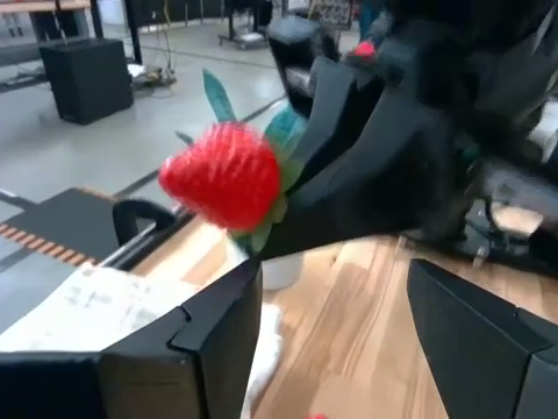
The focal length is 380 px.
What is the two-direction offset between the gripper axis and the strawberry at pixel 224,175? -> 3.4 centimeters left, 2.8 centimeters up.
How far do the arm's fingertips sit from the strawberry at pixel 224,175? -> ~4.5 centimeters.
